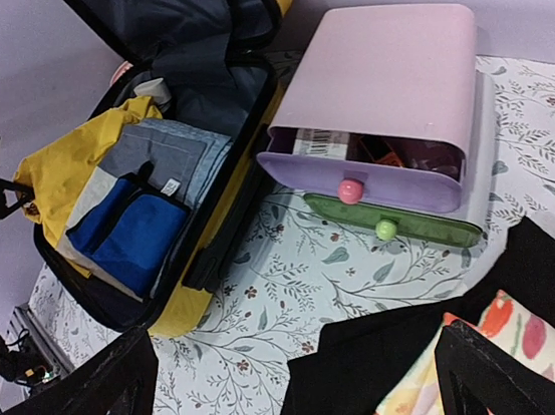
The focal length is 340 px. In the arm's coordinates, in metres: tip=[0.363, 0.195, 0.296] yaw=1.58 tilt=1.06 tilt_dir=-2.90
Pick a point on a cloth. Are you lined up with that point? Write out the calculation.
Cloth: pixel (547, 279)
Spot straight below the gripper: (372, 353)
Error right in the image ≈ 0.109 m
Error up in the image ≈ 0.020 m
Image right, in the arm's axes = (cos(yaw), sin(yaw)) = (cos(1.58), sin(1.58)) = (-0.009, 1.000)
Image up, in the arm's axes = (-sin(yaw), cos(yaw)) = (-1.000, -0.009)
Move = error right * image right + error up * image up = 0.109 * (-0.009, 1.000) + 0.020 * (-1.000, -0.009) = (-0.021, 0.109) m
Goal = tip + move = (0.363, 0.195) + (-0.021, 0.109) = (0.342, 0.304) m
Distance to move = sqrt((-0.021)^2 + 0.109^2) = 0.111 m
Lined up (within 0.02 m)? 0.111 >= 0.02, so no
